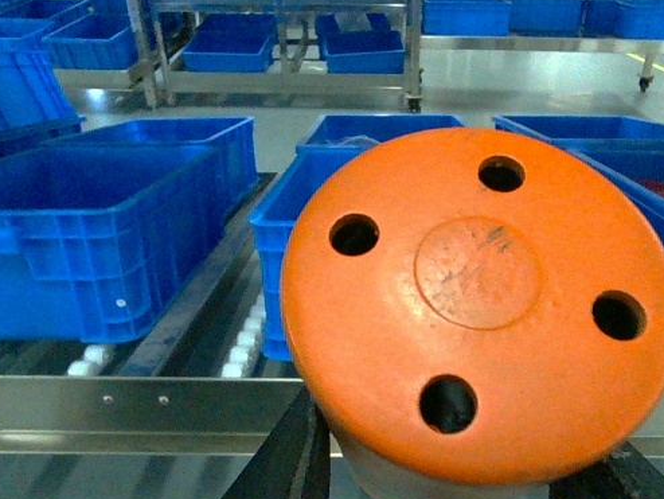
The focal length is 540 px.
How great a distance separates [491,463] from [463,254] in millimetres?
25

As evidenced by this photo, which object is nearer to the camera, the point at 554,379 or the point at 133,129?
the point at 554,379

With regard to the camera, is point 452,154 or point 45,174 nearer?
point 452,154

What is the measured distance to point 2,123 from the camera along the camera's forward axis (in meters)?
1.14

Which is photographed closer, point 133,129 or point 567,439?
point 567,439

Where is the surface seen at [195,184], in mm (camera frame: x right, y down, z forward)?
(-210, -99, 862)

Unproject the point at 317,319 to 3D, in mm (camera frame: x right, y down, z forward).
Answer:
(-2, 9, 68)

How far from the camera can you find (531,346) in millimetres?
62

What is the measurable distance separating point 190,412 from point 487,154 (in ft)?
1.83

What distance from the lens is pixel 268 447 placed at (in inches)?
2.88

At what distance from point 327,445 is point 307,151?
34.67 inches

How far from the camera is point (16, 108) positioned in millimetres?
1202

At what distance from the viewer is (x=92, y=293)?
630 mm

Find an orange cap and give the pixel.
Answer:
[480, 300]

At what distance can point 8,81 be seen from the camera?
1203 millimetres

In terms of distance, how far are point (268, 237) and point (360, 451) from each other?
500 mm

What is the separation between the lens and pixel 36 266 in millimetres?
619

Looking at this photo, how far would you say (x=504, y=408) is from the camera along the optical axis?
61 millimetres
